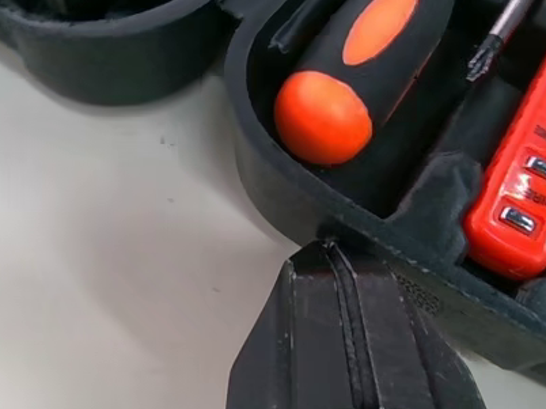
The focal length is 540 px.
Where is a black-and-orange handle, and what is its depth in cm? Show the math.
Location: (375, 42)
Edge pixels: (343, 4), (425, 60)
Apparent size = √((425 − 343)² + (60 − 4)²) = 99 px
True size ≈ 2.0 cm
Distance = focal length × true size / apparent size = 540 × 2.0 / 99 = 10.9 cm
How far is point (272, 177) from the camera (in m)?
0.10
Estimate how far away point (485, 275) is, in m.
0.10
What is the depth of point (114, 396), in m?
0.10
